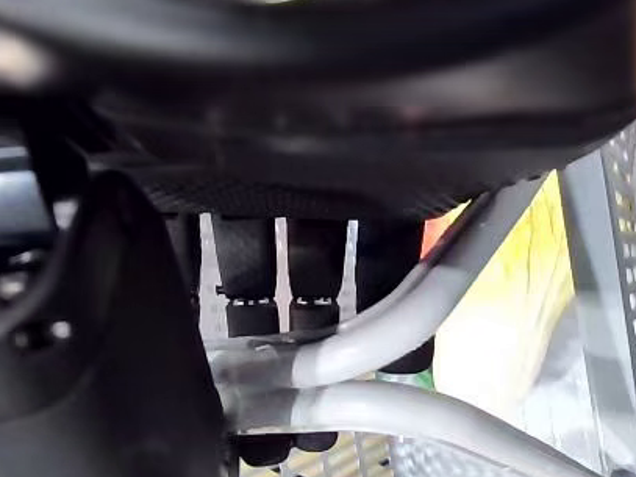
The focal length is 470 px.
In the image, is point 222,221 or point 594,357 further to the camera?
point 594,357

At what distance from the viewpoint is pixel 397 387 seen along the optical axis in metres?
0.096

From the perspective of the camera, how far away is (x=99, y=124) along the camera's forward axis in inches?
1.95

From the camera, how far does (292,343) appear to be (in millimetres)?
96

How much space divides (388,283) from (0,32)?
100 mm

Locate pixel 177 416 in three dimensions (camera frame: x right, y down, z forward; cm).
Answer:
(-1.9, 2.4, 6.2)

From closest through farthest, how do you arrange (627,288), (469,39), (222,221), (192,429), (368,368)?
(469,39), (192,429), (368,368), (222,221), (627,288)

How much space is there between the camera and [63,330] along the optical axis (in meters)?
0.044

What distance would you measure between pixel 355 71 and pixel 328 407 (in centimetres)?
6.8

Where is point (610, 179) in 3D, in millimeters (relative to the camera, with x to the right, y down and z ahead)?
(98, -20, 161)

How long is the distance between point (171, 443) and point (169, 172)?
3.5 centimetres

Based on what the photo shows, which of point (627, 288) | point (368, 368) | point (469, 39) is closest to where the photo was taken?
point (469, 39)

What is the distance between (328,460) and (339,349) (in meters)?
0.323

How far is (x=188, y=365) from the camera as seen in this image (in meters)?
0.066

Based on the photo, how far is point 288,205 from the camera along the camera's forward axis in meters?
0.079

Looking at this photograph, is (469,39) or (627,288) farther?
(627,288)

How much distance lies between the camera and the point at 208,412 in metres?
0.072

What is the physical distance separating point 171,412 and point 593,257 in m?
0.163

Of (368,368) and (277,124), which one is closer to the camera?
(277,124)

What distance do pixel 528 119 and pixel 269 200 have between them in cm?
3.8

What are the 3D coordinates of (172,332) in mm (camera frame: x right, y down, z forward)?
(-19, 12, 62)

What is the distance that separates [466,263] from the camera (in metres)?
0.092

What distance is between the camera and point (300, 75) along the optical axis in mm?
45
